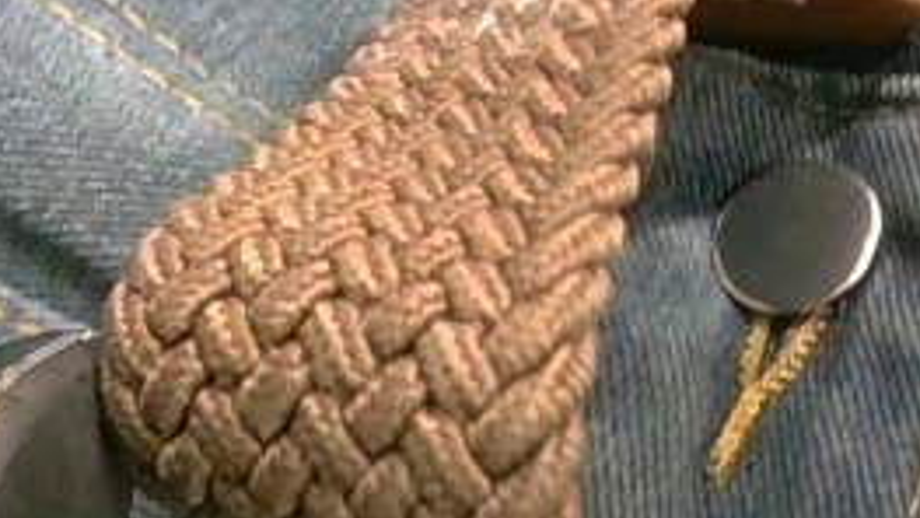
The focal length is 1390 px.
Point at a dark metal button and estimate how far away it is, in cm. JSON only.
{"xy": [799, 232], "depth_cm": 13.5}
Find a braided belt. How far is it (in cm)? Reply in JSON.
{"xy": [355, 337], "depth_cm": 8.3}
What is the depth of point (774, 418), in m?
0.128
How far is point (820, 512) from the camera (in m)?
0.123
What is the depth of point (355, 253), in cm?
8.8
